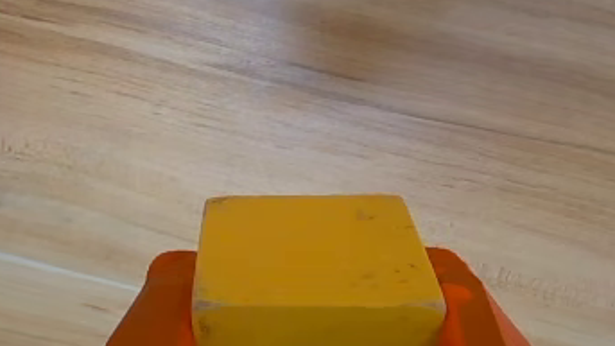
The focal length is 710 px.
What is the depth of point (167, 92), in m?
0.23
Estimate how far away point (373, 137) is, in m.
0.23
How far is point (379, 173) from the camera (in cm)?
24.0
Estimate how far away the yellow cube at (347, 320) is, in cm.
12.1
